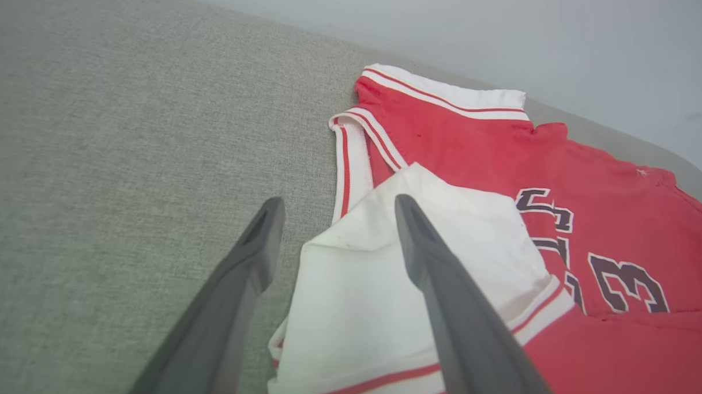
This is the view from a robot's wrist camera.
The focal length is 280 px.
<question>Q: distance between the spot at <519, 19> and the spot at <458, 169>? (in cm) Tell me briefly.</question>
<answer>The distance is about 38.2 cm.</answer>
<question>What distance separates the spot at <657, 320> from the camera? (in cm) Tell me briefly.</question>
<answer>Depth: 20.2 cm.</answer>
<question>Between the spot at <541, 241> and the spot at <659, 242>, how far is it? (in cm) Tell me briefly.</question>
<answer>16.5 cm</answer>
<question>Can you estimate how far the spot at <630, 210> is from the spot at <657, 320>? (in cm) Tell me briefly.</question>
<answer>11.4 cm or so.</answer>
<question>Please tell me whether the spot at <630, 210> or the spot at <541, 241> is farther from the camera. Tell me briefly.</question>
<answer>It would be the spot at <630, 210>.</answer>
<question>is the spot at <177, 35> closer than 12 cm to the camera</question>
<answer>no</answer>
